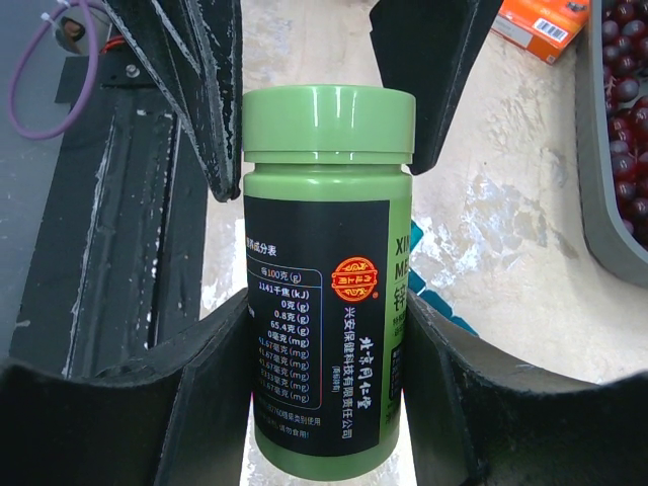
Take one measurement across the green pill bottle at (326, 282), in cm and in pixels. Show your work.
Actual span ≈ 4.5 cm
Endpoints: (248, 282), (407, 282)
Span in the image = 407 − 248 = 159 px
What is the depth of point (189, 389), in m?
0.07
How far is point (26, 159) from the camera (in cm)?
39.0
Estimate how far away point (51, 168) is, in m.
0.39
